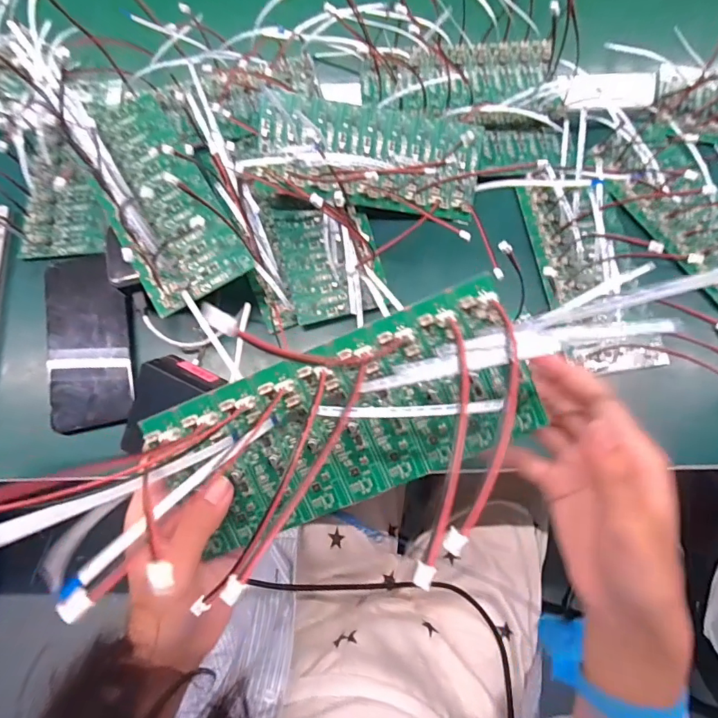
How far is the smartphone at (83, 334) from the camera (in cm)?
39.5
